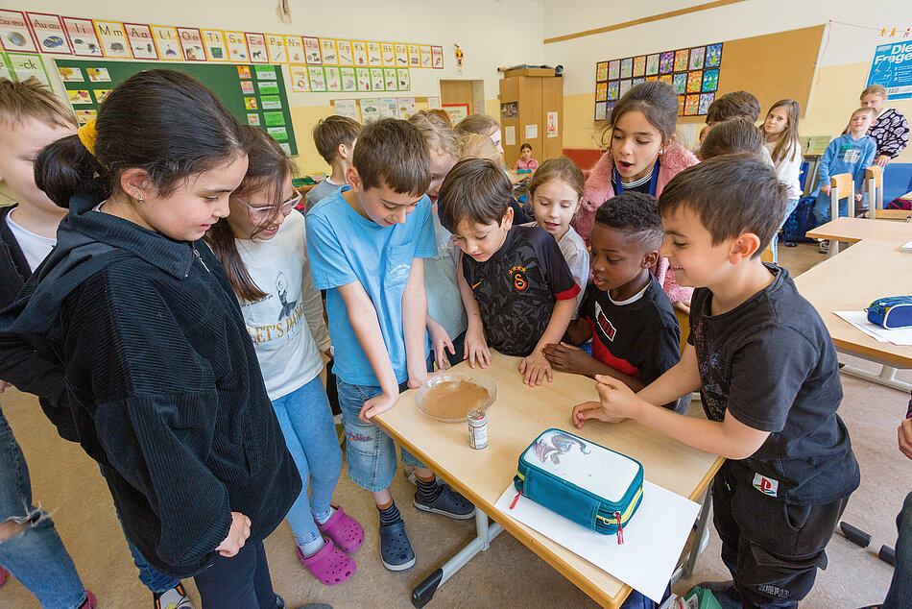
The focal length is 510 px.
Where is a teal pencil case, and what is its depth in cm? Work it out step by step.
Pixel: (581, 481)
Endpoints: (519, 456), (638, 505)
Size in the image = √((638 - 519)² + (505 - 456)²) = 129 px
Actual size ≈ 21.9 cm
Depth = focal length · actual size / size in the image = 510 · 21.9 / 129 = 86.6 cm
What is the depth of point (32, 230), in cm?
114.9
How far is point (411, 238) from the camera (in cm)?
130.7
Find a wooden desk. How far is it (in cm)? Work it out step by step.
Pixel: (517, 435)
Endpoints: (376, 418), (708, 510)
Size in the image = √((708 - 376)² + (510 - 418)²) = 345 px
Actual size ≈ 70.2 cm
Depth = focal length · actual size / size in the image = 510 · 70.2 / 345 = 103.8 cm
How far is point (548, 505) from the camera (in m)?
0.881
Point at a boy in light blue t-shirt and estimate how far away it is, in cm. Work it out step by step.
Pixel: (380, 311)
Endpoints: (372, 123), (392, 569)
Size in the image = √((392 - 372)² + (569 - 123)²) = 446 px
Actual size ≈ 111.9 cm
Depth = focal length · actual size / size in the image = 510 · 111.9 / 446 = 128.0 cm
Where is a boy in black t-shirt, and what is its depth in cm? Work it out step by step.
Pixel: (749, 385)
Endpoints: (710, 158), (787, 604)
Size in the image = √((787 - 710)² + (604 - 158)²) = 453 px
Actual size ≈ 83.5 cm
Depth = focal length · actual size / size in the image = 510 · 83.5 / 453 = 94.0 cm
